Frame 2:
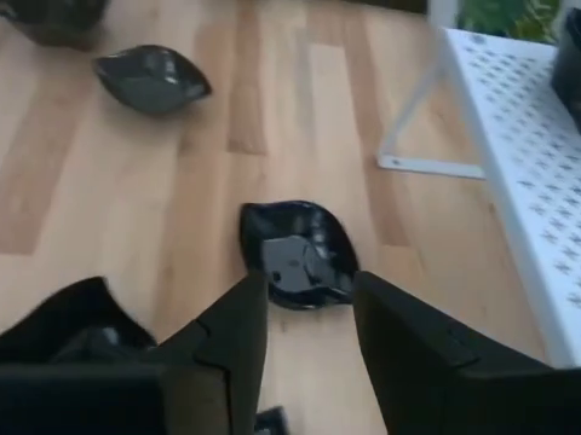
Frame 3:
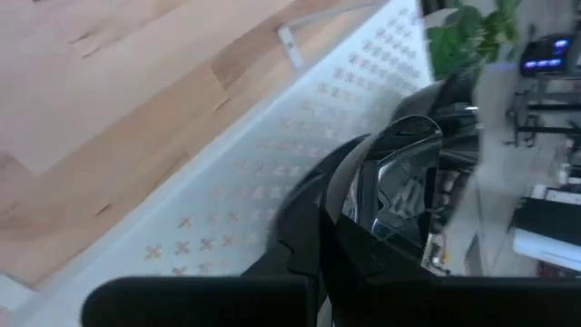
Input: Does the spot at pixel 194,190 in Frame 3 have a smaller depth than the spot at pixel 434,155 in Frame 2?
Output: Yes
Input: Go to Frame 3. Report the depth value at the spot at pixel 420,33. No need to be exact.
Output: 9 inches
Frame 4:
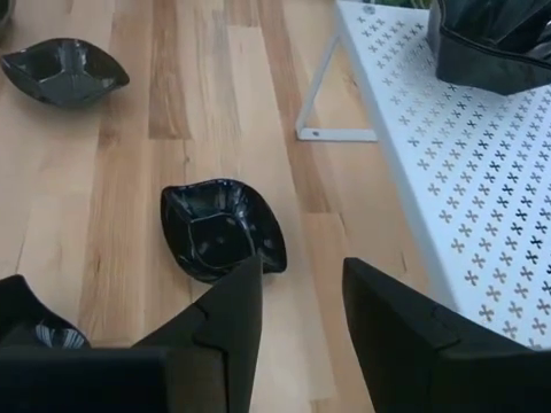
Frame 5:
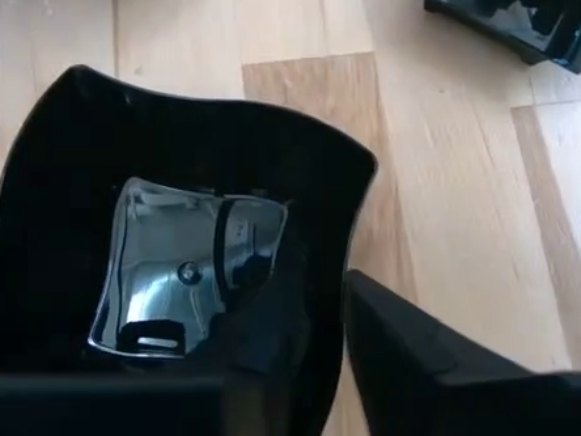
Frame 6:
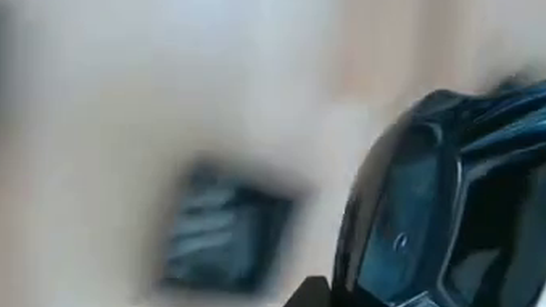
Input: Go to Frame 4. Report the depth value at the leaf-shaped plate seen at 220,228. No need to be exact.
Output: 11 inches
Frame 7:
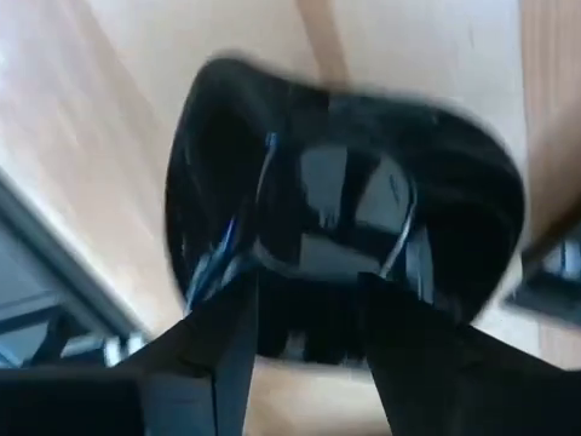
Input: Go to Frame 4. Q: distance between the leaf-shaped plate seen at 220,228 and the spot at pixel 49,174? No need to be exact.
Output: 6 inches
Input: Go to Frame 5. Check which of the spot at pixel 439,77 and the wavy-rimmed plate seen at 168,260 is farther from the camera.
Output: The spot at pixel 439,77
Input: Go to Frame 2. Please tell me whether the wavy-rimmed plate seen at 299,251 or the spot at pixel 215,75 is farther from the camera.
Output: The spot at pixel 215,75
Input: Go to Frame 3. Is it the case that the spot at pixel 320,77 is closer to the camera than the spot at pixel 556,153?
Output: Yes
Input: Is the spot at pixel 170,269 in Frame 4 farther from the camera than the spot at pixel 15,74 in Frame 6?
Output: Yes
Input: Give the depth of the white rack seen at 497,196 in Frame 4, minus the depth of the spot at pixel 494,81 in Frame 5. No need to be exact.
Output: 2 inches
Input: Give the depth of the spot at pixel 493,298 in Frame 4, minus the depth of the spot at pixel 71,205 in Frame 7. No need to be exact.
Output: 2 inches
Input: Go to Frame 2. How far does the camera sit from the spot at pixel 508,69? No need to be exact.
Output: 11 inches
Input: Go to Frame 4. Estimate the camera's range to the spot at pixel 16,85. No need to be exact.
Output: 13 inches
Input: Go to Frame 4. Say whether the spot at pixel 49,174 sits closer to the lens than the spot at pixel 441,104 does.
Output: No
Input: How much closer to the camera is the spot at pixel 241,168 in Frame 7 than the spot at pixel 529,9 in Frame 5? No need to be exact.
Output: 2 inches
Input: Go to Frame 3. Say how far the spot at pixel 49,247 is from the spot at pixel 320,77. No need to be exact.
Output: 8 inches
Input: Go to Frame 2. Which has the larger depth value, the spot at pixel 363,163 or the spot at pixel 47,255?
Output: The spot at pixel 363,163
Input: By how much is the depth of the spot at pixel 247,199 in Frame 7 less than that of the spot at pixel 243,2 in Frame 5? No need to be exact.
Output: 2 inches
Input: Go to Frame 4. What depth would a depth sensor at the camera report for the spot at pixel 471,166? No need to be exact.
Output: 8 inches
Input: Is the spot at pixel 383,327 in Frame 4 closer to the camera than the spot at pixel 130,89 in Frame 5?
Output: Yes
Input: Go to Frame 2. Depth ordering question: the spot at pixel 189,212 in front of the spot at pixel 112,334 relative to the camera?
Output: No
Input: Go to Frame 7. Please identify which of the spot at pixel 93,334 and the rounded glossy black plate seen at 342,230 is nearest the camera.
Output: The rounded glossy black plate seen at 342,230
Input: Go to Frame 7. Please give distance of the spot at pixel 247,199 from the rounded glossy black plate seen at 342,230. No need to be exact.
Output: 1 inch
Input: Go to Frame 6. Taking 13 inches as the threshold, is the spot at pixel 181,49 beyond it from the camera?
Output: No
